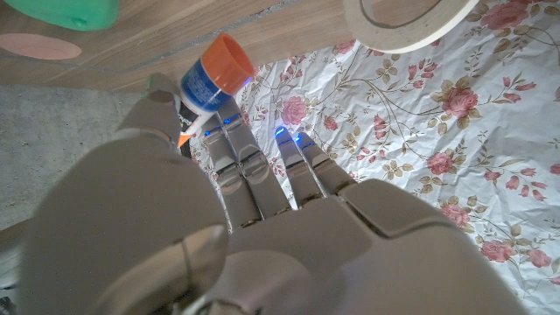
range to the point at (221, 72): 10.8 cm
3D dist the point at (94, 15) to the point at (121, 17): 17.4 cm
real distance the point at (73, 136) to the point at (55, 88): 12.8 cm
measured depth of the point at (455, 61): 41.0 cm
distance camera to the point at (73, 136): 58.5 cm
